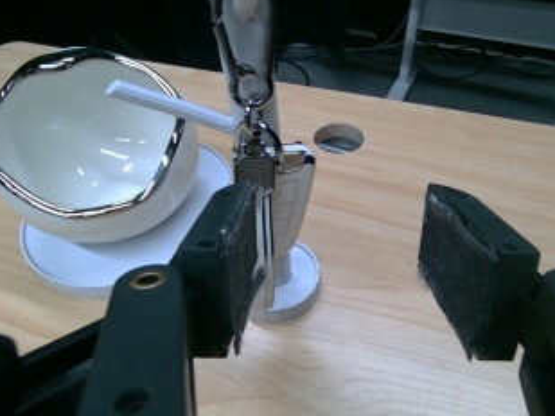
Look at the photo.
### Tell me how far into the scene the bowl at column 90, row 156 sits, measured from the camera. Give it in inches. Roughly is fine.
12

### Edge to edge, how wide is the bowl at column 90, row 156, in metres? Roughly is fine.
0.13

